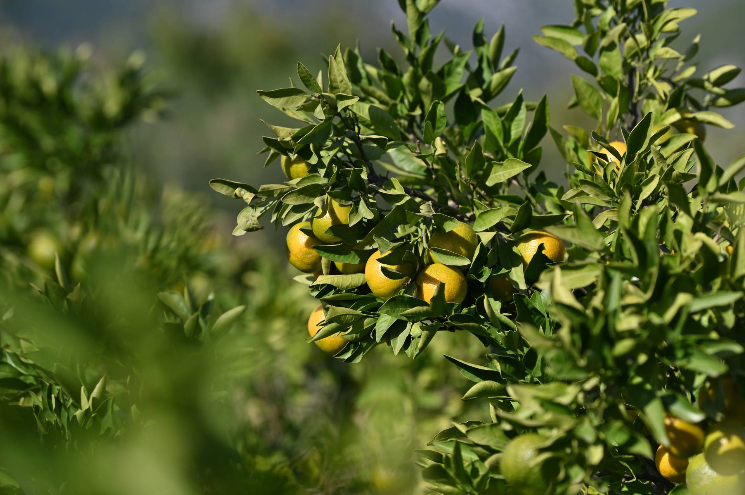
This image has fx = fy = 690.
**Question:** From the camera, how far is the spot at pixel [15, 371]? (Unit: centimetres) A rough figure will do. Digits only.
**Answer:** 109

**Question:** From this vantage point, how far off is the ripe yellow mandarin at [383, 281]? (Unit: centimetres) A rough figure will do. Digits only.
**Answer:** 89

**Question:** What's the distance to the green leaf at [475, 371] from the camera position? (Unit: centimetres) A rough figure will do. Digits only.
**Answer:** 88

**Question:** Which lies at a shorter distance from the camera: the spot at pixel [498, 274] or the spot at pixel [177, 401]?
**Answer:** spot at pixel [177, 401]

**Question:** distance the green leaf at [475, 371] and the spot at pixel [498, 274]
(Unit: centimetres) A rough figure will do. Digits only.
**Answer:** 13

